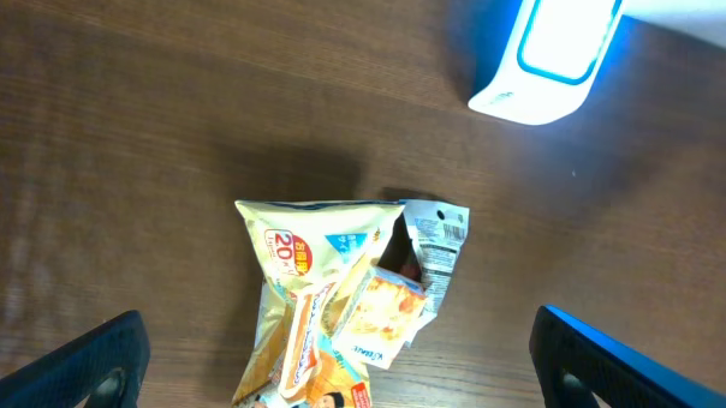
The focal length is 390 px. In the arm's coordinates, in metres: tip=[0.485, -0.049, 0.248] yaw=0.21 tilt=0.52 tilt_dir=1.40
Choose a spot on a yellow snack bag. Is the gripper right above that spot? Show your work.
Yellow snack bag: at (319, 240)
Where the gripper would land: (286, 246)
Offset right in the picture ~ 0.023 m
Offset up in the picture ~ 0.004 m
Picture right, in the arm's axes = (cos(yaw), sin(yaw)) = (cos(0.21), sin(0.21)) = (0.978, 0.208)
Picture up, in the arm's axes = (-sin(yaw), cos(yaw)) = (-0.208, 0.978)
Move = offset right * picture right + offset up * picture up = 0.023 * (0.978, 0.208) + 0.004 * (-0.208, 0.978) = (0.022, 0.009) m
Target = tip + move = (0.485, -0.049) + (0.022, 0.009) = (0.507, -0.040) m
Length of the move = sqrt(0.022**2 + 0.009**2) = 0.024 m
Lined up (within 0.02 m)? 0.024 >= 0.02, so no
